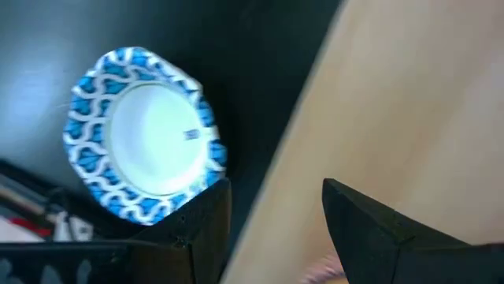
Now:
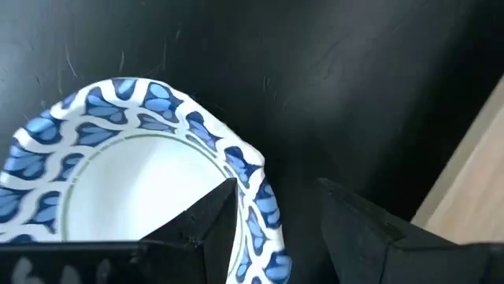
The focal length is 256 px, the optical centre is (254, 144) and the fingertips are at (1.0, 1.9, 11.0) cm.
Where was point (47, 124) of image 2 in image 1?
[87, 80]
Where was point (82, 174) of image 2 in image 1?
[114, 113]
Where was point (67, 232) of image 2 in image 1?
[112, 148]
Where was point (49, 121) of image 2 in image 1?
[87, 79]
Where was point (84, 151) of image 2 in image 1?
[111, 98]
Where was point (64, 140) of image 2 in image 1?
[98, 90]
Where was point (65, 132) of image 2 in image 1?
[97, 85]
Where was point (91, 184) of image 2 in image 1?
[121, 119]
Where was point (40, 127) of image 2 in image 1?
[84, 82]
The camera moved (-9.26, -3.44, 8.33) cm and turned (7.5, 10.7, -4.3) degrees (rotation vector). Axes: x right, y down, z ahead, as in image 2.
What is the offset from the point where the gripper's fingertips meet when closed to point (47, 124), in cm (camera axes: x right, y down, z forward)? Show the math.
In image 1: (87, 80)
Lens distortion: small
With the camera's turn undone = (87, 80) rotated by (-7.5, -10.7, 4.3) degrees = (20, 92)
Shift in y = 92 − 124 = -32 px
Pixels from centre = 92 − 144 = -52 px
Depth = (focal length × move down − pixels from centre × move ahead) ÷ shift = (256 × (-3.44) − (-52) × 8.33) ÷ (-32) = (-880.64 − (-433.16)) ÷ (-32) = -447.48 ÷ (-32) = 14.0 cm
Right of the camera ≈ -11.5 cm
Down from the camera ≈ -1.1 cm
From the fingertips = (right, down, depth) − fingertips = (-11.5, -1.1, 14.0) − (1.0, 1.9, 11.0) = (-12.5, -3.0, 3.0) cm
If I closed now, would that point be between the fingertips? no
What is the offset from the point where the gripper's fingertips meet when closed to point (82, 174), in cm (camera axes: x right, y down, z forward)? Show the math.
In image 1: (114, 113)
Lens distortion: small
With the camera's turn undone = (114, 113) rotated by (-7.5, -10.7, 4.3) degrees = (48, 131)
Shift in y = 131 − 174 = -43 px
Pixels from centre = 131 − 144 = -13 px
Depth = (focal length × move down − pixels from centre × move ahead) ÷ shift = (256 × (-3.44) − (-13) × 8.33) ÷ (-43) = (-880.64 − (-108.29)) ÷ (-43) = -772.35 ÷ (-43) = 18.0 cm
Right of the camera ≈ -12.3 cm
Down from the camera ≈ 2.2 cm
From the fingertips = (right, down, depth) − fingertips = (-12.3, 2.2, 18.0) − (1.0, 1.9, 11.0) = (-13.3, 0.3, 7.0) cm
If I closed now, would that point be between the fingertips? no
